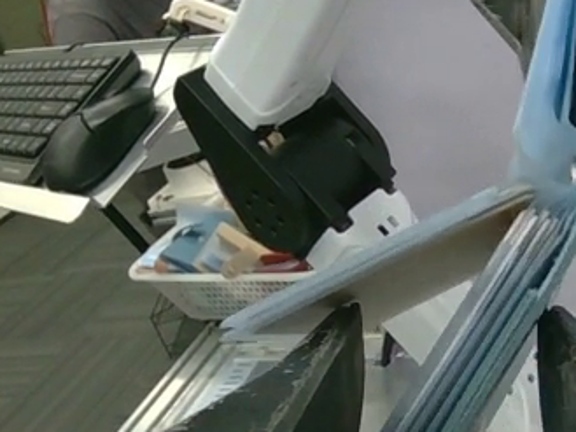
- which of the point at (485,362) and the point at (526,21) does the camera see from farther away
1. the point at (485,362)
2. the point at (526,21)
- 2.
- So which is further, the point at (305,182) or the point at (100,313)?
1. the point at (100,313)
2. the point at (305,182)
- 1.
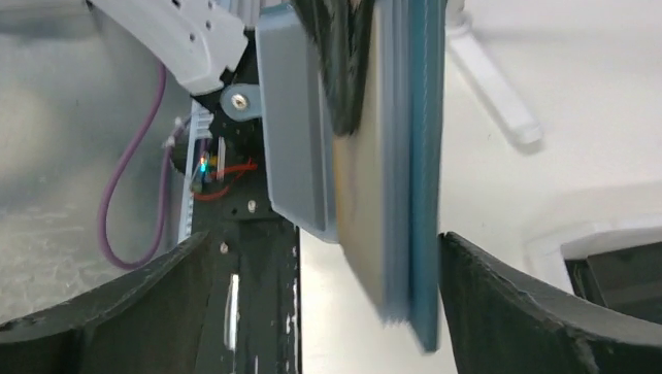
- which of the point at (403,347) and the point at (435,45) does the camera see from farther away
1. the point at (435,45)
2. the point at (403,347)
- 2.
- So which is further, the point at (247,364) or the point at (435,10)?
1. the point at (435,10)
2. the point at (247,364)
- 2.
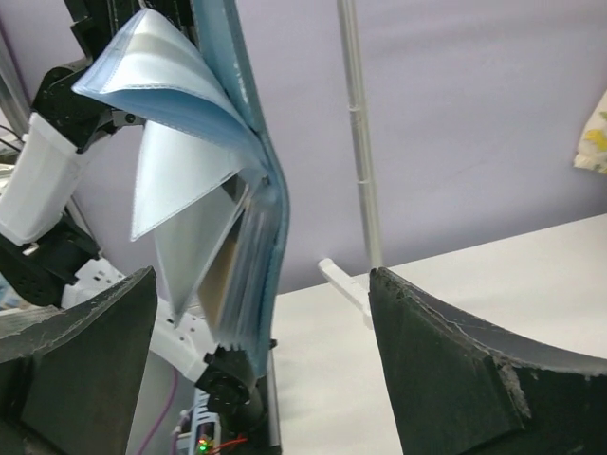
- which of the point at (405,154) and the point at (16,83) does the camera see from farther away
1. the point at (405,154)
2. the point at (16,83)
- 1.
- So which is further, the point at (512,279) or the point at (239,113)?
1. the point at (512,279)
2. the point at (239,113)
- 1.
